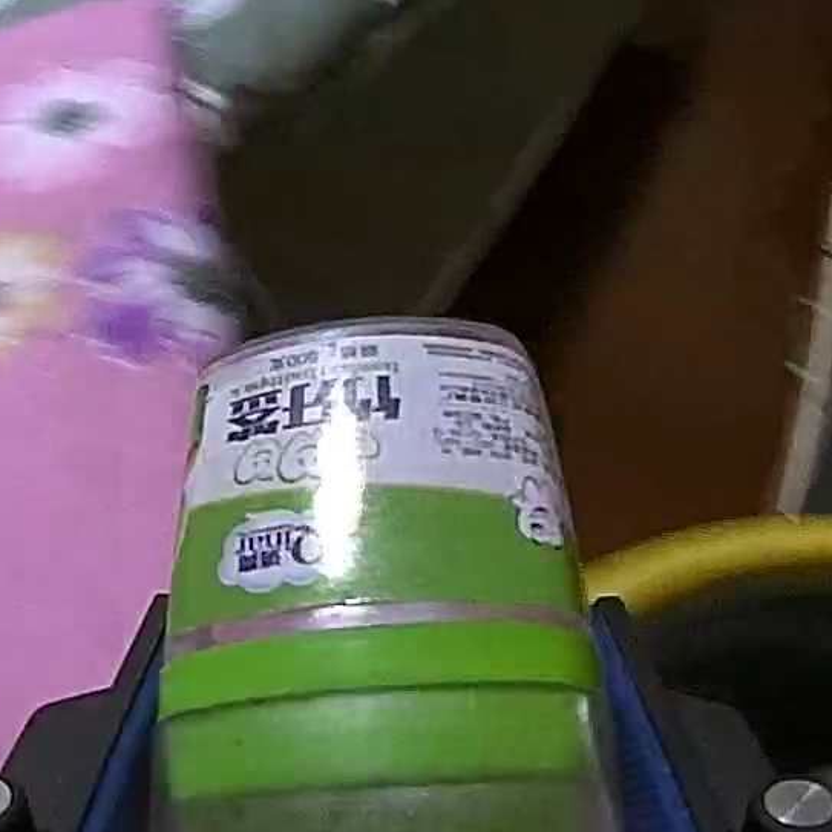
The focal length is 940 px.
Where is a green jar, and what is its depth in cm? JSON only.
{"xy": [379, 765], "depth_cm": 7.9}
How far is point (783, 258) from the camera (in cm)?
143.5
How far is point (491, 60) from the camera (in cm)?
104.4
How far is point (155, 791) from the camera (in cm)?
8.6
